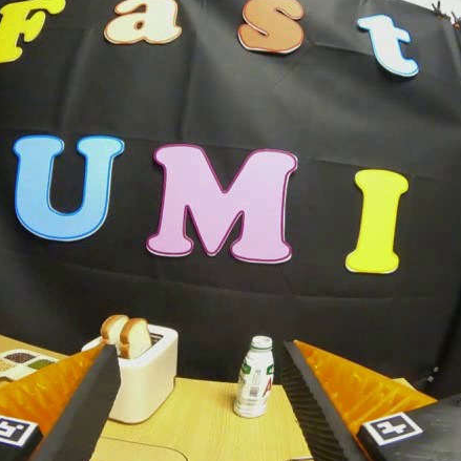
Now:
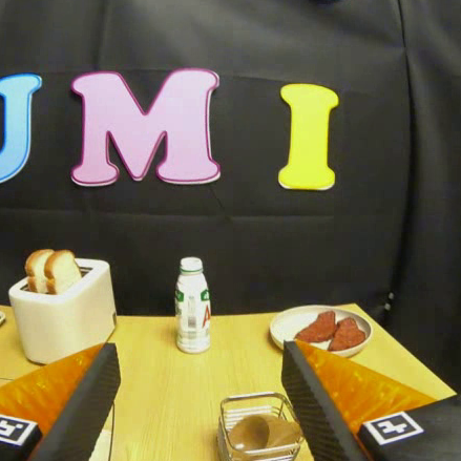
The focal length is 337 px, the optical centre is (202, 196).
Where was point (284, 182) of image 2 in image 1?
[350, 265]
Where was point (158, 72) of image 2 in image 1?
[239, 151]
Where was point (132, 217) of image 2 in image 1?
[202, 289]
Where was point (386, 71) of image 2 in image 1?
[454, 154]
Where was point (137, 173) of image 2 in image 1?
[211, 249]
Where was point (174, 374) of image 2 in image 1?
[229, 435]
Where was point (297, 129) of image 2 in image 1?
[367, 214]
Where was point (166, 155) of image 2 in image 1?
[241, 234]
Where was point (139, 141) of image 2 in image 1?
[216, 218]
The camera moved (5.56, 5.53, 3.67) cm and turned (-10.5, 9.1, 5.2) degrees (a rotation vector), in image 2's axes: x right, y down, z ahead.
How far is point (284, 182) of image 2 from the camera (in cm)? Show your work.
Match in image 1: (350, 265)
Lens distortion: too large to triangulate
Depth by eye ~ 83.8 cm
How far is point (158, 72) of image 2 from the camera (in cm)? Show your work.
Match in image 1: (239, 151)
Lens distortion: too large to triangulate
Depth by eye ~ 77.9 cm
